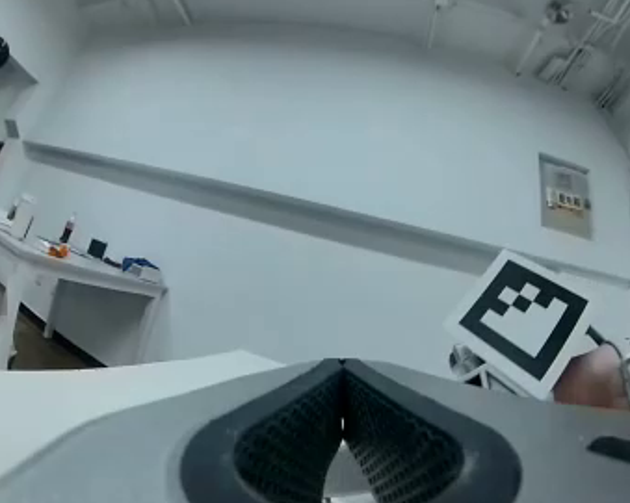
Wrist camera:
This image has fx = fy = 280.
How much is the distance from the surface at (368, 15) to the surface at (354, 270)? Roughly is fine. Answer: It's about 2.09 m.
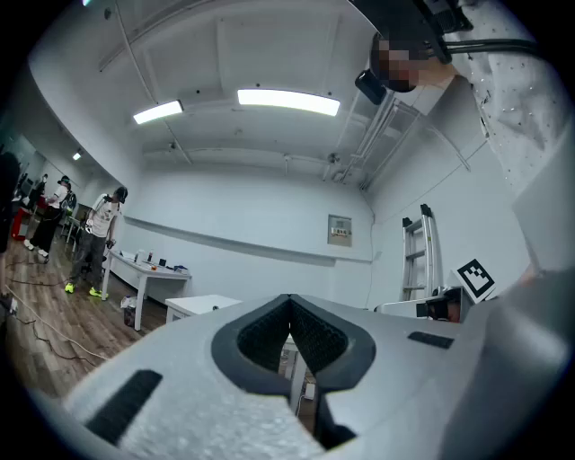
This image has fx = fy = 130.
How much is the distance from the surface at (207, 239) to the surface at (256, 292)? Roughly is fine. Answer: It's about 1.32 m.
